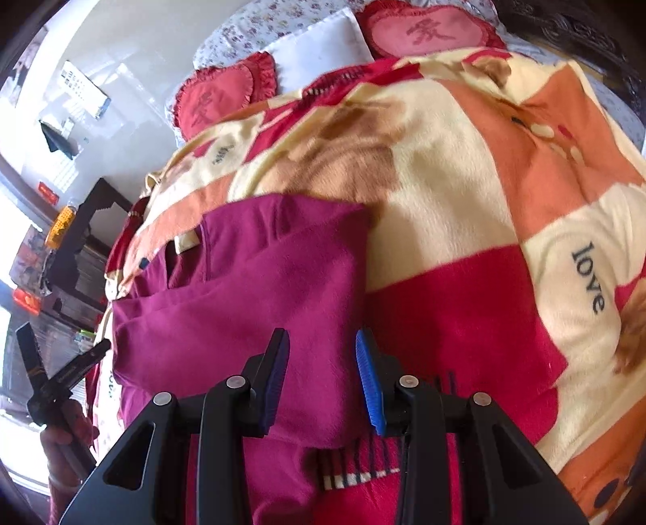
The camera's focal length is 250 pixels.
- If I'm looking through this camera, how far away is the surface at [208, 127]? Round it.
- 0.43 m
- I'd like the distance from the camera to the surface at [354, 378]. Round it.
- 0.13 m
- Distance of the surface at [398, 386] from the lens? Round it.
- 0.08 m
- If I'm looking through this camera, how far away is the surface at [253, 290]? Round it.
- 0.19 m
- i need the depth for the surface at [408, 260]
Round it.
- 0.16 m
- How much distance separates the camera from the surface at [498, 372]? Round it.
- 0.11 m
